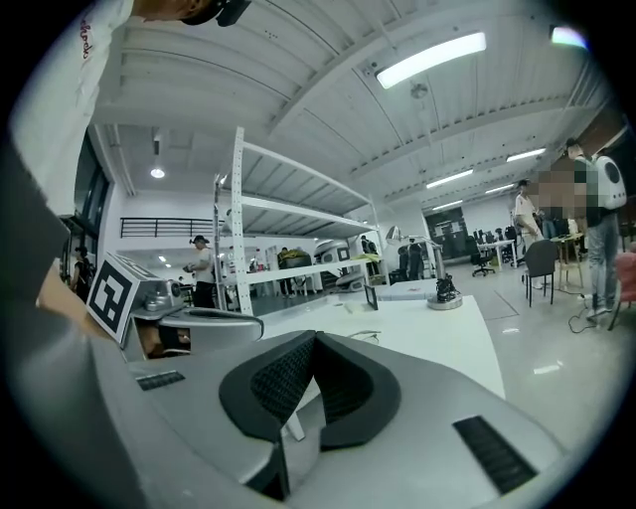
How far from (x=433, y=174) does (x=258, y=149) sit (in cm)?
422.8

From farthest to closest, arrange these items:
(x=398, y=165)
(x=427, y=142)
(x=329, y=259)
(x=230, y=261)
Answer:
(x=398, y=165), (x=427, y=142), (x=329, y=259), (x=230, y=261)

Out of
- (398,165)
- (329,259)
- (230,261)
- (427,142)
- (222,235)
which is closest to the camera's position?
(230,261)

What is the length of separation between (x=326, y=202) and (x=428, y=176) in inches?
131.12

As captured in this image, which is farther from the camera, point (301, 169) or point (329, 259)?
point (329, 259)

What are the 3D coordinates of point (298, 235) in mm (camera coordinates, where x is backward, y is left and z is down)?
(-1714, 223, -221)

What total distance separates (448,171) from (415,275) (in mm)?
3053

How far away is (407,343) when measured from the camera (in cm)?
32.7

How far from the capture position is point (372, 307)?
0.702 meters

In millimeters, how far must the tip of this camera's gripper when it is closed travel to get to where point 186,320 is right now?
116

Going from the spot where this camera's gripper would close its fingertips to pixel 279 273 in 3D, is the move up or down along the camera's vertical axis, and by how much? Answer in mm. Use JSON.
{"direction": "down", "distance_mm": 55}

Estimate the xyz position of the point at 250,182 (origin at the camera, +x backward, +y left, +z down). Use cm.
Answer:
(-118.5, 59.1, -63.3)

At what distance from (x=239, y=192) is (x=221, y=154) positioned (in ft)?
7.229

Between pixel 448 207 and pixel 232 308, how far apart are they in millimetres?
6875

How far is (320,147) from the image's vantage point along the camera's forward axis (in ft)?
6.900

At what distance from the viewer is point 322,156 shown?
232.2cm

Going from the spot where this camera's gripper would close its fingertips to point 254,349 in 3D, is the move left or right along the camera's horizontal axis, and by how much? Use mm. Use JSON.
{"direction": "left", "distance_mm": 26}

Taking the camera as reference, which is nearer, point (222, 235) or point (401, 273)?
point (222, 235)

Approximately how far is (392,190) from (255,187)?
3959 millimetres

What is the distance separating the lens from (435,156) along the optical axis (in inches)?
92.05

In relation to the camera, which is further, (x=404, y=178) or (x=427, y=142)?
(x=404, y=178)

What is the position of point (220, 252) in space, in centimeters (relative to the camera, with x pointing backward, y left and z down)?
(-106.9, 77.7, -1.7)

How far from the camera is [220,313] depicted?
162 millimetres

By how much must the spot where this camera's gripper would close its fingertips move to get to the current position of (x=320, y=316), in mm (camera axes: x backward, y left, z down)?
(-609, -20, 259)

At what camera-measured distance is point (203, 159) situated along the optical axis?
1.954 m

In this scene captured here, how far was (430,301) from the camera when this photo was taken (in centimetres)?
51.2

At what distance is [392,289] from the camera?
1433 millimetres
